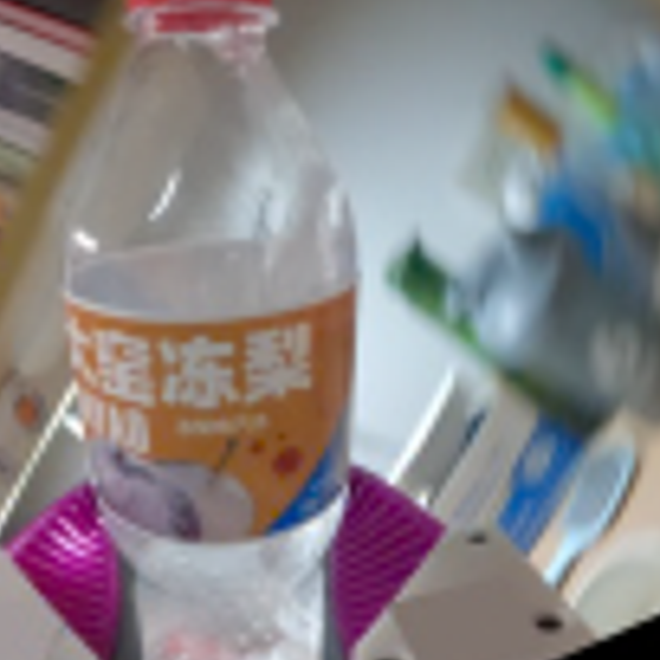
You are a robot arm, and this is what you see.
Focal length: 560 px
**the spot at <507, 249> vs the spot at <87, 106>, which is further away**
spot at <507, 249>

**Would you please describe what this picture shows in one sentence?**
A clear bottle with a red cap and an orange label stands between two ridged purple gripper fingers, with a blurry clutter of items in the background.

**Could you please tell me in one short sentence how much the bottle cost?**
I can't tell the bottle's price from this photo.

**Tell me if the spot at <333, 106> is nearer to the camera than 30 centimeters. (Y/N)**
N

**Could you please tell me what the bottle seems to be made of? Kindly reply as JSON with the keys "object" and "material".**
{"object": "bottle", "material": "clear plastic"}

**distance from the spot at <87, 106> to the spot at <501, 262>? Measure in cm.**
27.2

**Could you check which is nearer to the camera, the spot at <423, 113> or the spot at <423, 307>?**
spot at <423, 307>

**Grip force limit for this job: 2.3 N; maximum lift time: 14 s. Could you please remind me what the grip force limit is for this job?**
It is 2.3 N.

